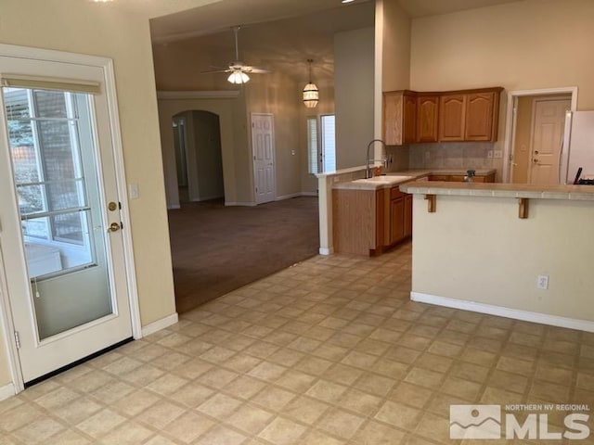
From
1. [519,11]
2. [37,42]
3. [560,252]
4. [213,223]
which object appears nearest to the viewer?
[37,42]

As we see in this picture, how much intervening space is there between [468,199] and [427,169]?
151 inches

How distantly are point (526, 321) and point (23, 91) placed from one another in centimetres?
381

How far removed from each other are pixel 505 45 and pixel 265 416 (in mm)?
6290

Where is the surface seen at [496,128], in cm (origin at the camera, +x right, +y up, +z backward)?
(299, 141, -656)

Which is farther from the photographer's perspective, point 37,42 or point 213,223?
point 213,223

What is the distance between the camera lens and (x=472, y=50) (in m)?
6.57

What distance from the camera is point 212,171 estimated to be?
11.6 meters

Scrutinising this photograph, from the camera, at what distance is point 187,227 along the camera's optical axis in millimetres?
7773

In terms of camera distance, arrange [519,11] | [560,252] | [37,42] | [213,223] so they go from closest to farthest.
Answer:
[37,42] < [560,252] < [519,11] < [213,223]

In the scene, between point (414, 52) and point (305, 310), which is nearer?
point (305, 310)

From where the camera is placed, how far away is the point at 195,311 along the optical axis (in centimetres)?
383

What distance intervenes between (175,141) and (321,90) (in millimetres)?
4677

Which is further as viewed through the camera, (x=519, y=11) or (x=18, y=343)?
(x=519, y=11)

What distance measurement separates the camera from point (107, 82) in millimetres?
2936

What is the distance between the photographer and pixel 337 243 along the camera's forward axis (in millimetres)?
5504

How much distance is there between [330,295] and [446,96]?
13.7 ft

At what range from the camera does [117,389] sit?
2631 mm

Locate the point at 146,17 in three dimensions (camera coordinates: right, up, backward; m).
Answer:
(-1.08, 1.47, -3.13)

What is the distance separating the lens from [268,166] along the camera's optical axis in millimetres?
10242

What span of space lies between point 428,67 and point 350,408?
19.7 ft

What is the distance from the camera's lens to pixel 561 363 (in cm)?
274

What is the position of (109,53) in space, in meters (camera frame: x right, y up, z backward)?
(-1.27, 1.14, -2.95)
